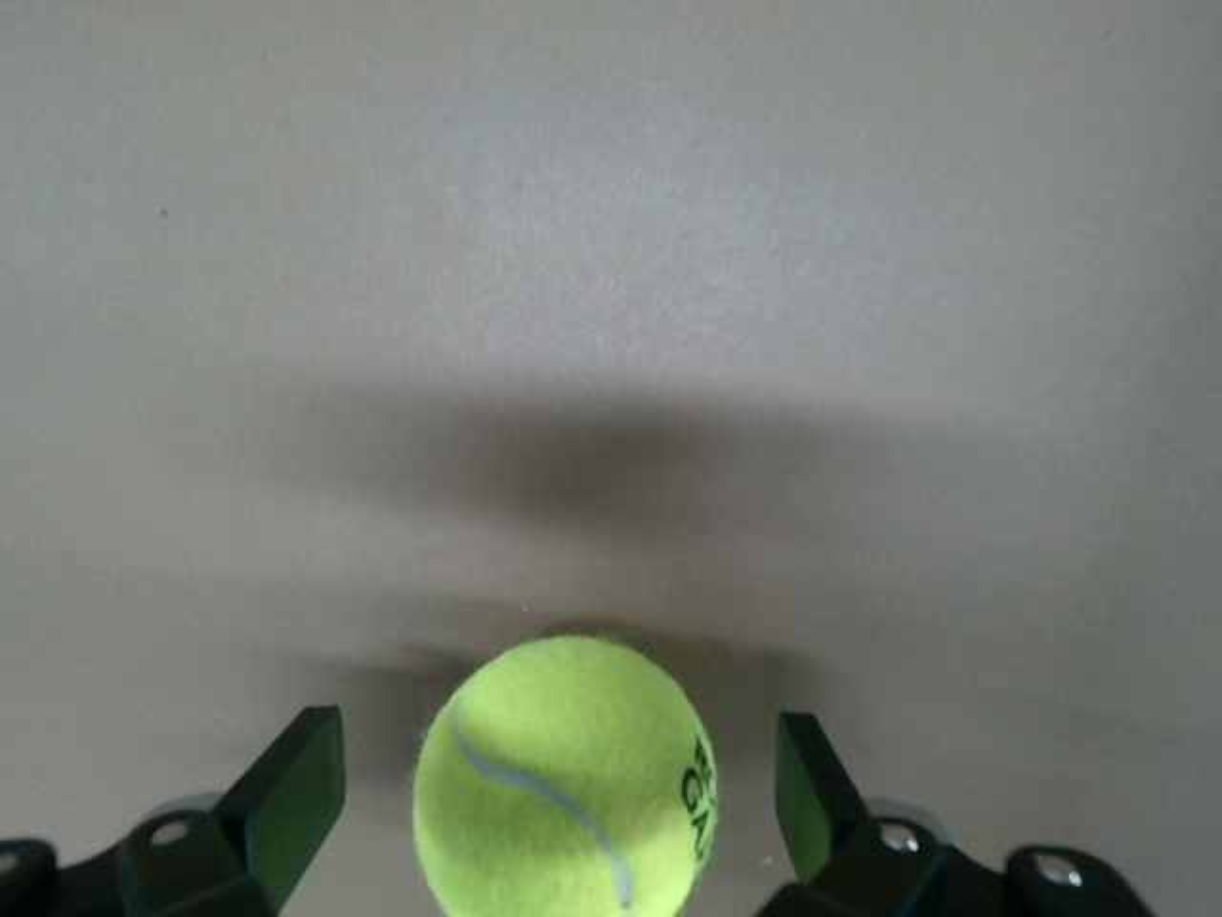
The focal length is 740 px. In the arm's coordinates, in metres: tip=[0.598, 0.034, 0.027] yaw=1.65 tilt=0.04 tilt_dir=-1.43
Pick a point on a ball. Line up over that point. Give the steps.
Ball: pixel (566, 782)
Where the gripper would land: (567, 730)
Error right in the picture ≈ 0.002 m
Error up in the picture ≈ -0.001 m
Picture right, in the arm's axes = (cos(yaw), sin(yaw)) = (cos(1.65), sin(1.65)) = (-0.079, 0.997)
Picture up, in the arm's axes = (-sin(yaw), cos(yaw)) = (-0.997, -0.079)
Move = error right × picture right + error up × picture up = 0.002 × (-0.079, 0.997) + (-0.001) × (-0.997, -0.079) = (0.001, 0.002) m
New position = tip + move = (0.598, 0.034) + (0.001, 0.002) = (0.599, 0.036) m
Distance to move = √(0.001² + 0.002²) = 0.002 m
Lined up to begin with (within 0.02 m)? 0.002 < 0.02, so yes
